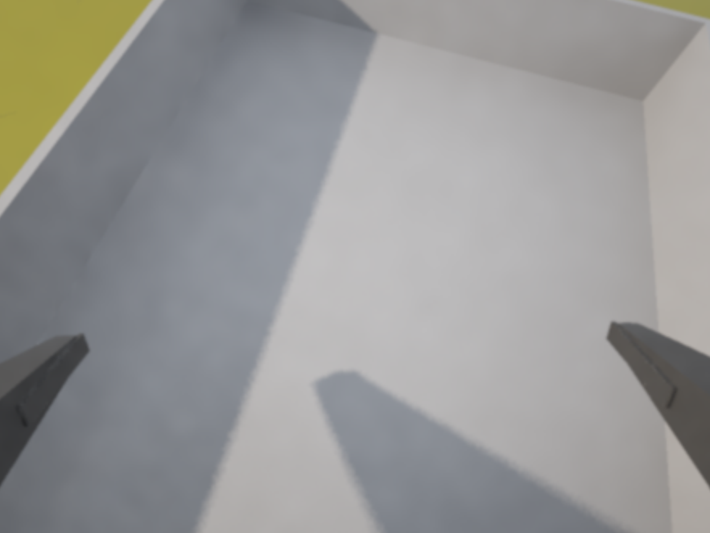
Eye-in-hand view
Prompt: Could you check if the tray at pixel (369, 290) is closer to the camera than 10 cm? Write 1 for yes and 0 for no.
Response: 0

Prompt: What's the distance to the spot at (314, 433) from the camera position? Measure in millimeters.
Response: Looks like 120 mm.

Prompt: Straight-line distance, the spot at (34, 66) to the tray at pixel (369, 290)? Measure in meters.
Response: Around 0.151 m, point to point.

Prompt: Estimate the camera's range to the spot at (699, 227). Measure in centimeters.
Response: Estimated at 13.7 cm.

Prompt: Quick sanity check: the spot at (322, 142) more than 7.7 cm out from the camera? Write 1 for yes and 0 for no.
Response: 1

